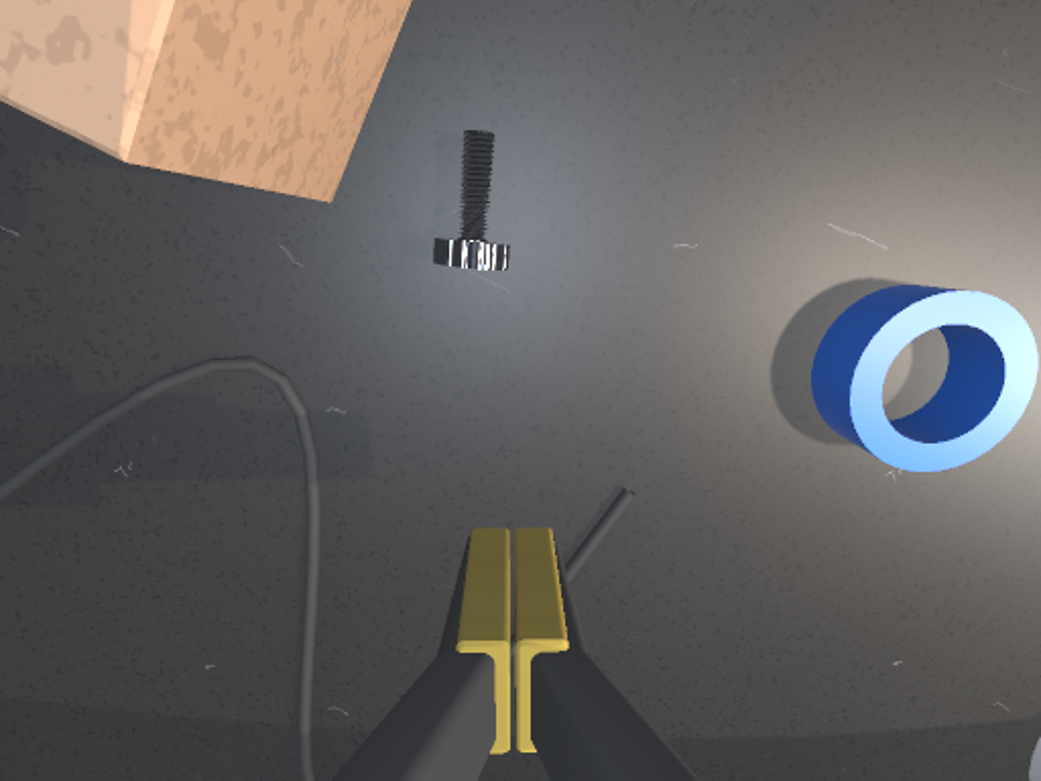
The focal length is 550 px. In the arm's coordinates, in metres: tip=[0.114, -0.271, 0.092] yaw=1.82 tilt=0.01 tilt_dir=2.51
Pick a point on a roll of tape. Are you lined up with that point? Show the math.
Roll of tape: pixel (964, 393)
Where the gripper would land: (510, 449)
Error right in the picture ≈ 0.127 m
Error up in the picture ≈ 0.019 m
Picture right, in the arm's axes = (cos(yaw), sin(yaw)) = (cos(1.82), sin(1.82)) = (-0.247, 0.969)
Picture up, in the arm's axes = (-sin(yaw), cos(yaw)) = (-0.969, -0.247)
Move = error right × picture right + error up × picture up = 0.127 × (-0.247, 0.969) + 0.019 × (-0.969, -0.247) = (-0.050, 0.118) m
Goal = tip + move = (0.114, -0.271) + (-0.050, 0.118) = (0.064, -0.153) m
Length of the move = √((-0.050)² + 0.118²) = 0.128 m
Lined up (within 0.02 m)? 0.128 ≥ 0.02, so no
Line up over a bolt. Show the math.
Bolt: pixel (474, 212)
Where the gripper would land: (510, 449)
Error right in the picture ≈ -0.009 m
Error up in the picture ≈ 0.067 m
Picture right, in the arm's axes = (cos(yaw), sin(yaw)) = (cos(1.82), sin(1.82)) = (-0.247, 0.969)
Picture up, in the arm's axes = (-sin(yaw), cos(yaw)) = (-0.969, -0.247)
Move = error right × picture right + error up × picture up = -0.009 × (-0.247, 0.969) + 0.067 × (-0.969, -0.247) = (-0.063, -0.025) m
Goal = tip + move = (0.114, -0.271) + (-0.063, -0.025) = (0.051, -0.296) m
Length of the move = √((-0.063)² + (-0.025)²) = 0.068 m
Lined up to begin with (within 0.02 m)? 0.068 ≥ 0.02, so no
